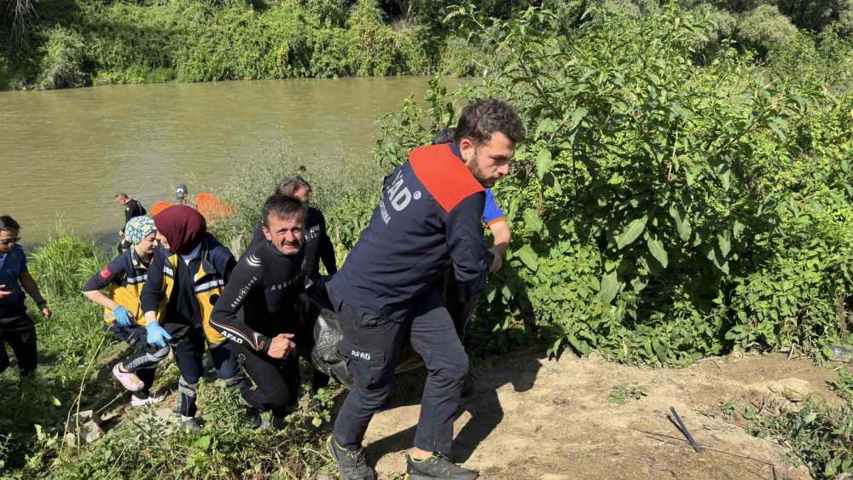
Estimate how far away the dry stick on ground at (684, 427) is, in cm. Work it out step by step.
Endpoints: (669, 407), (698, 452)
Real size ≈ 27.2 cm
Size in the image = sqrt((698 - 669)^2 + (452 - 407)^2) = 54 px
Focal length ≈ 650 px
Depth = focal length * real size / size in the image = 650 * 27.2 / 54 = 327.4 cm
